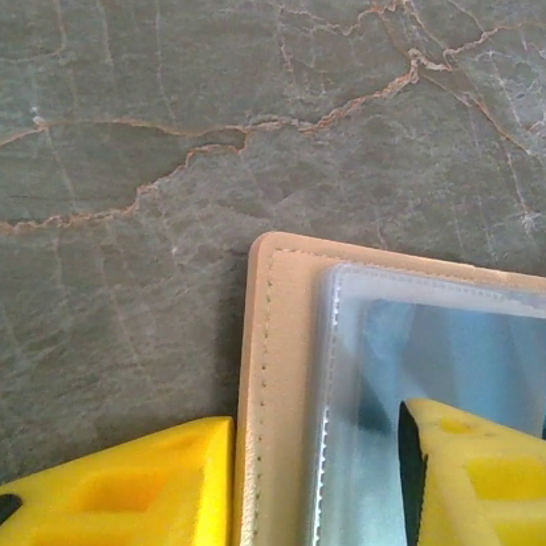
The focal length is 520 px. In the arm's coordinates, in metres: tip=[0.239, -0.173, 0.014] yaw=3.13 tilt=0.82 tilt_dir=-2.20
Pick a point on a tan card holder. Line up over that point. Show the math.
Tan card holder: pixel (285, 314)
Going straight down, the gripper lands at: (312, 425)
Offset right in the picture ~ -0.005 m
Offset up in the picture ~ 0.020 m
Picture right, in the arm's axes = (cos(yaw), sin(yaw)) = (cos(3.13), sin(3.13)) = (-1.000, 0.012)
Picture up, in the arm's axes = (-sin(yaw), cos(yaw)) = (-0.012, -1.000)
Move = offset right * picture right + offset up * picture up = -0.005 * (-1.000, 0.012) + 0.020 * (-0.012, -1.000) = (0.005, -0.020) m
Target = tip + move = (0.239, -0.173) + (0.005, -0.020) = (0.244, -0.193) m
Distance to move = sqrt(0.005**2 + (-0.020)**2) = 0.021 m
Lined up before moving (within 0.02 m)? 0.021 >= 0.02, so no
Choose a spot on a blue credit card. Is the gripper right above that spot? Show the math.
Blue credit card: pixel (484, 354)
Going straight down, the gripper lands at: (312, 425)
Offset right in the picture ~ 0.036 m
Offset up in the picture ~ 0.012 m
Picture right, in the arm's axes = (cos(yaw), sin(yaw)) = (cos(3.13), sin(3.13)) = (-1.000, 0.012)
Picture up, in the arm's axes = (-sin(yaw), cos(yaw)) = (-0.012, -1.000)
Move = offset right * picture right + offset up * picture up = 0.036 * (-1.000, 0.012) + 0.012 * (-0.012, -1.000) = (-0.036, -0.012) m
Target = tip + move = (0.239, -0.173) + (-0.036, -0.012) = (0.203, -0.185) m
Distance to move = sqrt((-0.036)**2 + (-0.012)**2) = 0.038 m
Lined up (within 0.02 m)? 0.038 >= 0.02, so no
